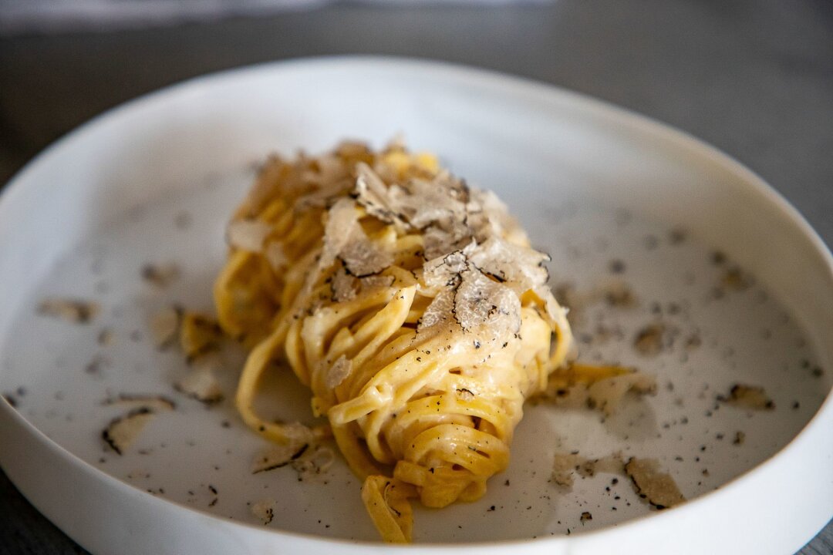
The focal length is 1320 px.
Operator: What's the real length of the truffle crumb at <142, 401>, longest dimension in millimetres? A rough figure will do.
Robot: Around 22 millimetres.
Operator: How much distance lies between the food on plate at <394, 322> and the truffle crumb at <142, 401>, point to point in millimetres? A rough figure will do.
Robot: Around 88 millimetres.
